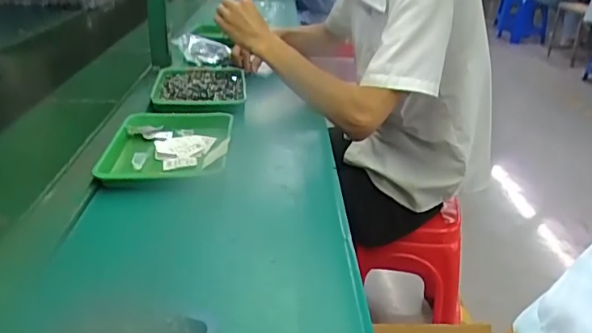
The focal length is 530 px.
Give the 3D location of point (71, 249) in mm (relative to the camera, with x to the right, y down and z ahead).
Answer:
(-277, 102, 651)

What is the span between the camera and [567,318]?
0.287 metres

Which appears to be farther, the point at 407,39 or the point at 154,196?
the point at 407,39

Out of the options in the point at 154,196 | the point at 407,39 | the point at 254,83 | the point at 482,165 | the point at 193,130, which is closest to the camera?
the point at 154,196

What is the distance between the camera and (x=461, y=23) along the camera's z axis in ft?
3.078

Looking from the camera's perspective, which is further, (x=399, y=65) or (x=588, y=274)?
(x=399, y=65)

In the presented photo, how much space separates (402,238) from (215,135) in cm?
59.4

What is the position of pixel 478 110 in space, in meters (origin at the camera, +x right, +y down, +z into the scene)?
(0.374, -0.115, 1.084)

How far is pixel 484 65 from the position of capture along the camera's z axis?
1.061m

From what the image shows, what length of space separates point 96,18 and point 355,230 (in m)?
1.297

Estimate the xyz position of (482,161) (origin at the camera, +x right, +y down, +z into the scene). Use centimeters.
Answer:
(41.3, -1.2, 116.8)

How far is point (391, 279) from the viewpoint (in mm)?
1618

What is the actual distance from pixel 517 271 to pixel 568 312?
168.0 centimetres

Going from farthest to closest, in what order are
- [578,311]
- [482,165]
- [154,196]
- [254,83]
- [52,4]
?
[52,4] > [482,165] > [254,83] > [154,196] > [578,311]

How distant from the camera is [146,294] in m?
0.670

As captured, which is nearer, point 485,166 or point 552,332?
point 552,332

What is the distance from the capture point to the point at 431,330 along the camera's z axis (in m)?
1.063

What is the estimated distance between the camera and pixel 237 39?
3.300 feet

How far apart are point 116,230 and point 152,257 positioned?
0.054 metres

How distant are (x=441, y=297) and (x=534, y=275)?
2.412 feet

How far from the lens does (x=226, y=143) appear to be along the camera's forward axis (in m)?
0.726

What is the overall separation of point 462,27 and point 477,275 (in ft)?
3.698

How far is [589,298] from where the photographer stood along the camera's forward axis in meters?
0.274
